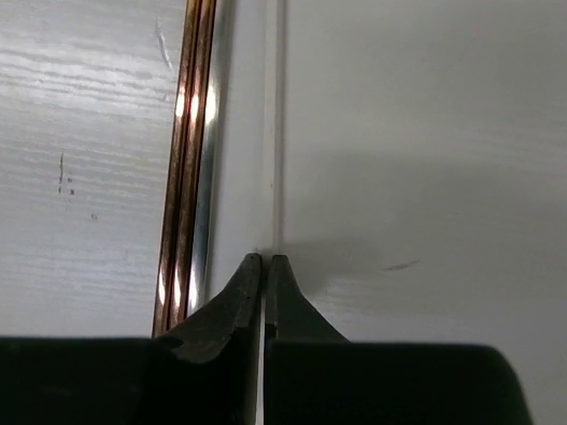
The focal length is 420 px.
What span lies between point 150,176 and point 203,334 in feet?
0.258

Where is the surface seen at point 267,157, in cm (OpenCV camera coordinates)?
(-0.5, -1.8, 14.1)

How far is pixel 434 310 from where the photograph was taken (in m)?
0.157

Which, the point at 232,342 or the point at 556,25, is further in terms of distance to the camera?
the point at 556,25

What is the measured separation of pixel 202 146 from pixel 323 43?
5.0cm

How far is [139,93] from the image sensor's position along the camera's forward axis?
135mm

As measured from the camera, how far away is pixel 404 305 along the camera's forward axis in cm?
15.6

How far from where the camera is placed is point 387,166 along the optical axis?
0.141m

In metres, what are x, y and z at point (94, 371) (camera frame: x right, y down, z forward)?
(-0.014, 0.012, 0.032)

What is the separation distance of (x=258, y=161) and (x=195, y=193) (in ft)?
0.079

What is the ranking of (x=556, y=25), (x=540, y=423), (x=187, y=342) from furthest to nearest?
1. (x=540, y=423)
2. (x=556, y=25)
3. (x=187, y=342)

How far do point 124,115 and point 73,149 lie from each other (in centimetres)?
2.1

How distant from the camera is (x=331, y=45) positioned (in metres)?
0.130

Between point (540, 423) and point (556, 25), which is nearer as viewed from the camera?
point (556, 25)

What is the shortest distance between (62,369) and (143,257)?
12.4 centimetres

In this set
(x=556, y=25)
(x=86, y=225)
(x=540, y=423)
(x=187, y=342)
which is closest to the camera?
(x=187, y=342)

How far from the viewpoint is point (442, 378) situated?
32mm

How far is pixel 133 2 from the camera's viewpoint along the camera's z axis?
12.7 cm

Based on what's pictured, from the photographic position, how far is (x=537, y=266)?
15.1 cm

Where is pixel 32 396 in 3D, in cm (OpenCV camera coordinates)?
(-1.8, 1.4, 3.1)

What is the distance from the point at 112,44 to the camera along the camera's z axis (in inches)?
5.13

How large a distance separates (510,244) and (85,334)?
0.527ft

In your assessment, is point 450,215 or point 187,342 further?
point 450,215
